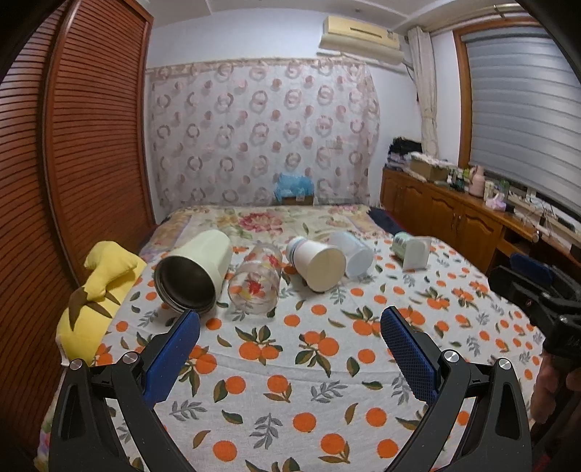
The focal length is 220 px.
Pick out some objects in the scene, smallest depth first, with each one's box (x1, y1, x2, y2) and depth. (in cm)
clear floral glass cup: [228, 243, 283, 314]; 30.0 cm
white paper cup: [154, 230, 233, 314]; 30.5 cm
white paper cup: [287, 237, 346, 293]; 31.1 cm
white paper cup: [329, 232, 374, 278]; 34.1 cm
brown wooden cabinet: [455, 207, 502, 273]; 106.1 cm
brown wooden cabinet: [429, 192, 462, 247]; 136.2 cm
cardboard box: [410, 158, 450, 182]; 150.1 cm
patterned curtain: [149, 58, 379, 212]; 184.6 cm
cardboard box: [281, 195, 314, 206]; 205.9 cm
blue plastic bag: [275, 174, 314, 203]; 211.1 cm

